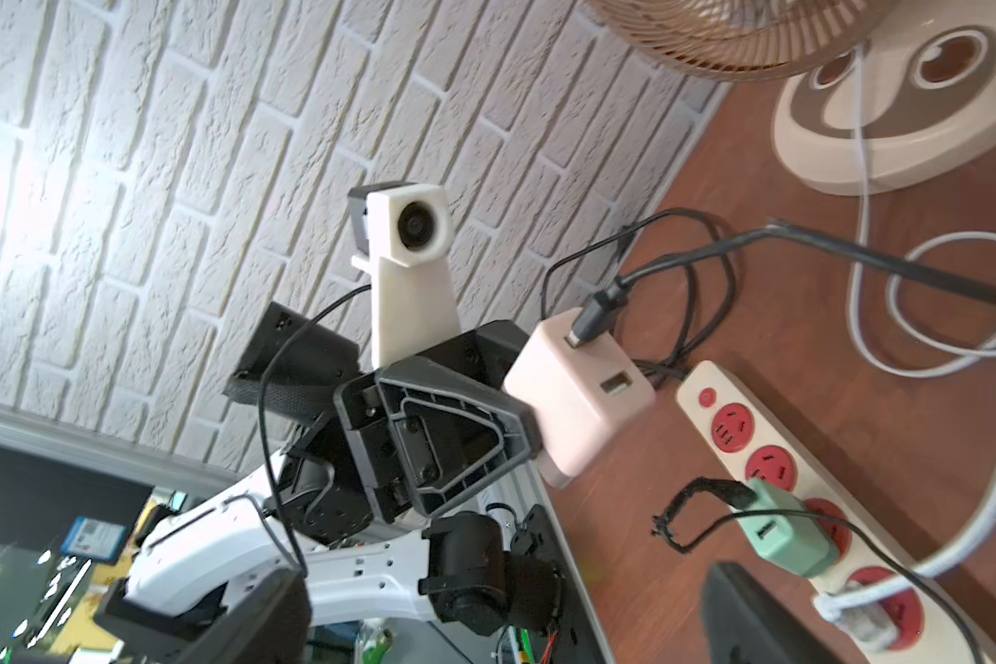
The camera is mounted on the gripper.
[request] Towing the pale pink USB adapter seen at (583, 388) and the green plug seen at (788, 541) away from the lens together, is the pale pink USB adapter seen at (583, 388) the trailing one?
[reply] Yes.
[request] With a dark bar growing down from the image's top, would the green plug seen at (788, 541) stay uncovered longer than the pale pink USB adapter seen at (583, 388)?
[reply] Yes.
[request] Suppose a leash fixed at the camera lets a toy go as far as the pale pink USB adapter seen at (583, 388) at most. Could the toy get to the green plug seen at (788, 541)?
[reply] No.
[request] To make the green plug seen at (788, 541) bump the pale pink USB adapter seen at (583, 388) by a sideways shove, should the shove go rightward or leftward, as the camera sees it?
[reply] Leftward.
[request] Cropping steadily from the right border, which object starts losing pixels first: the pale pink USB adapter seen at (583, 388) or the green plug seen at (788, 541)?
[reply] The green plug.
